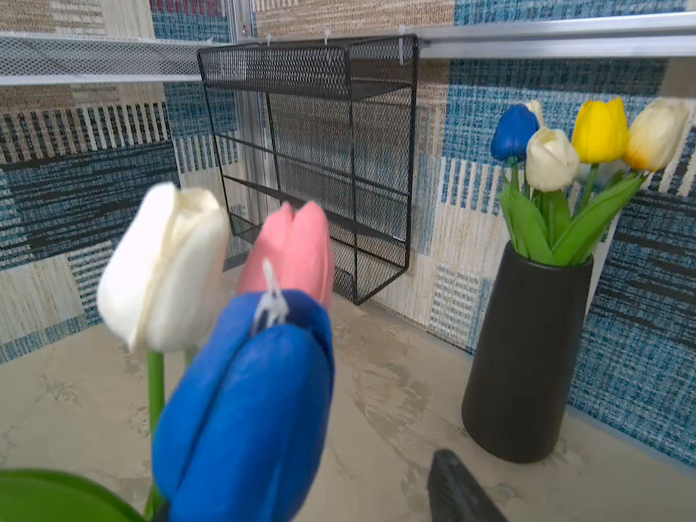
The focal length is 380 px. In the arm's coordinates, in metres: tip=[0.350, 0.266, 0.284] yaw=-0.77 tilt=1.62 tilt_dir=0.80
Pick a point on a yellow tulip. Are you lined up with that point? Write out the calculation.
Yellow tulip: at (601, 133)
Spot straight below the gripper: (324, 477)
Offset right in the picture ~ 0.199 m
Offset up in the picture ~ 0.216 m
Picture right, in the arm's axes = (cos(yaw), sin(yaw)) = (cos(-0.77), sin(-0.77)) = (0.718, -0.696)
Picture up, in the arm's axes = (-sin(yaw), cos(yaw)) = (0.696, 0.718)
Move = offset right * picture right + offset up * picture up = 0.199 * (0.718, -0.696) + 0.216 * (0.696, 0.718) = (0.293, 0.017) m
New position = tip + move = (0.350, 0.266) + (0.293, 0.017) = (0.643, 0.283) m
Length of the move = sqrt(0.293**2 + 0.017**2) = 0.293 m
Lined up (within 0.02 m)? 0.293 >= 0.02, so no
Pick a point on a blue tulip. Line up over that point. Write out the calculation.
Blue tulip: at (519, 124)
Spot straight below the gripper: (324, 477)
Offset right in the picture ~ 0.153 m
Offset up in the picture ~ 0.247 m
Picture right, in the arm's axes = (cos(yaw), sin(yaw)) = (cos(-0.77), sin(-0.77)) = (0.718, -0.696)
Picture up, in the arm's axes = (-sin(yaw), cos(yaw)) = (0.696, 0.718)
Move = offset right * picture right + offset up * picture up = 0.153 * (0.718, -0.696) + 0.247 * (0.696, 0.718) = (0.282, 0.071) m
New position = tip + move = (0.350, 0.266) + (0.282, 0.071) = (0.632, 0.337) m
Length of the move = sqrt(0.282**2 + 0.071**2) = 0.291 m
Lined up already (within 0.02 m)? 0.291 >= 0.02, so no
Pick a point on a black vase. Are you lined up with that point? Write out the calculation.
Black vase: at (530, 334)
Spot straight below the gripper: (324, 477)
Offset right in the picture ~ 0.185 m
Offset up in the picture ~ 0.220 m
Picture right, in the arm's axes = (cos(yaw), sin(yaw)) = (cos(-0.77), sin(-0.77)) = (0.718, -0.696)
Picture up, in the arm's axes = (-sin(yaw), cos(yaw)) = (0.696, 0.718)
Move = offset right * picture right + offset up * picture up = 0.185 * (0.718, -0.696) + 0.220 * (0.696, 0.718) = (0.286, 0.029) m
New position = tip + move = (0.350, 0.266) + (0.286, 0.029) = (0.636, 0.295) m
Length of the move = sqrt(0.286**2 + 0.029**2) = 0.287 m
Lined up (within 0.02 m)? 0.287 >= 0.02, so no
